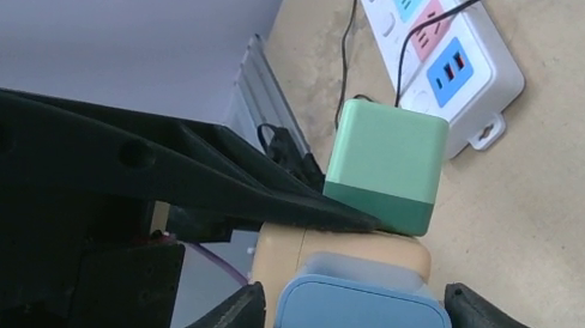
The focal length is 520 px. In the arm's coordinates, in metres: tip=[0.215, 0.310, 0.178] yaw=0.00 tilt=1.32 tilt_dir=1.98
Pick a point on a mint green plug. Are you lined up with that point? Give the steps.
Mint green plug: pixel (383, 180)
Where the gripper would land if it went straight down: (411, 278)
Gap right in the image ≈ -0.019 m
Gap up in the image ≈ 0.036 m
Image right, in the arm's axes = (cos(yaw), sin(yaw)) = (cos(0.00), sin(0.00)) = (1.000, 0.000)
Image up, in the arm's axes = (-sin(yaw), cos(yaw)) = (0.000, 1.000)
Move = gap right × image right + gap up × image up = -0.019 × (1.000, 0.000) + 0.036 × (0.000, 1.000) = (-0.019, 0.036) m
Target = tip + move = (0.215, 0.310) + (-0.019, 0.036) = (0.196, 0.346) m
Distance to move = √((-0.019)² + 0.036²) = 0.041 m
Lined up (within 0.02 m)? 0.041 ≥ 0.02, so no
